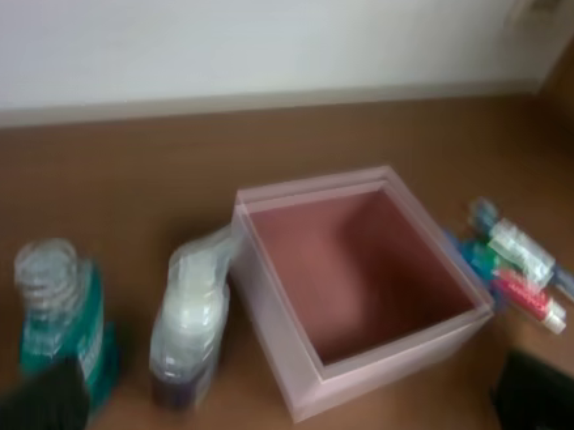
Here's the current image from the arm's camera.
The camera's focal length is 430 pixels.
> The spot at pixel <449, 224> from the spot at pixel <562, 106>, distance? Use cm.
56.3 cm
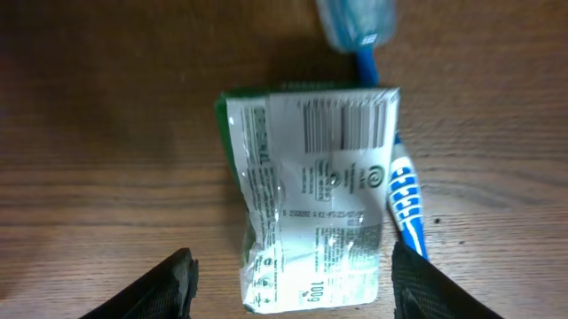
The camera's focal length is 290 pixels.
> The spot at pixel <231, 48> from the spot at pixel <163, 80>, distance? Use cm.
3.0 cm
